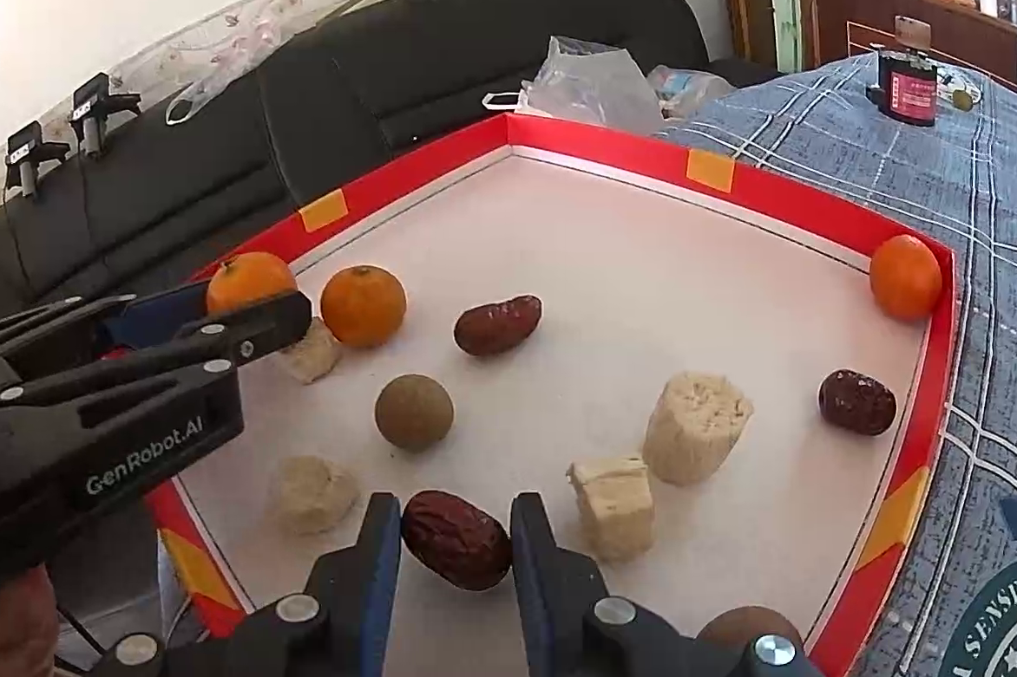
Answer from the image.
Q: Tell me the width of the brown round fruit at (411, 405) in the real world. Round it.
A: 2 centimetres
Q: Work out how far the dark date at (855, 401) is from the camera's viewpoint. Round it.
A: 13 centimetres
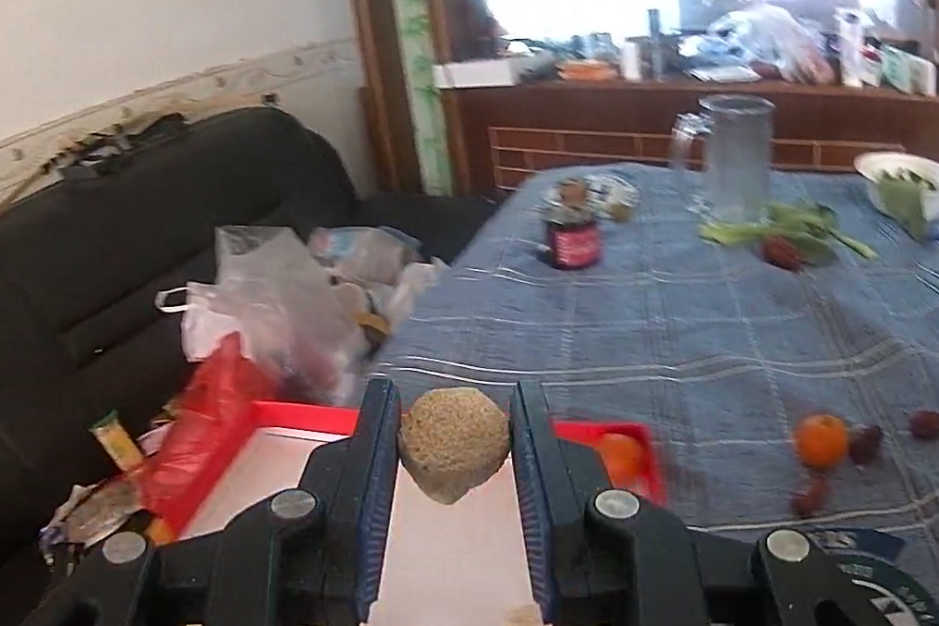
Q: Tell me the width of the small beige chunk at (452, 434) in the real world. Round it.
A: 2 centimetres
Q: Work out how far the red tray at (334, 422) is from the camera's viewpoint. Round it.
A: 36 centimetres
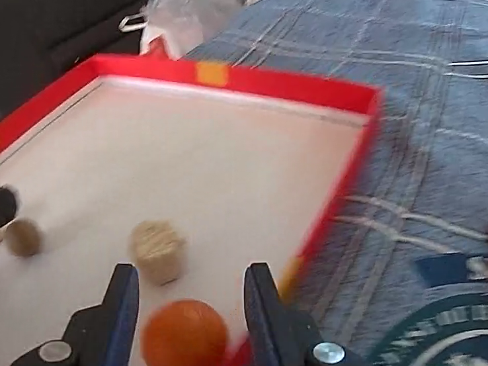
Q: Work out how far the beige chunk at (158, 247) is from the camera's viewpoint. Round it.
A: 17 centimetres
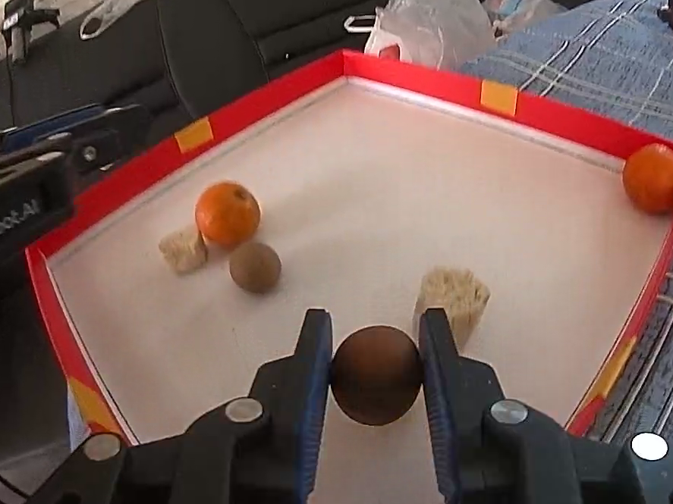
Q: Work out how far the brown round fruit at (253, 263) is from the camera's viewpoint. Round it.
A: 19 centimetres
